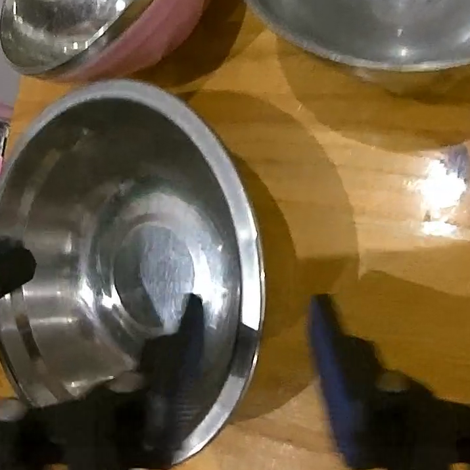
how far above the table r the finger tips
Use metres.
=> 0.029 meters
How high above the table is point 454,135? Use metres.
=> 0.000 meters
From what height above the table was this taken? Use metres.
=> 0.152 meters
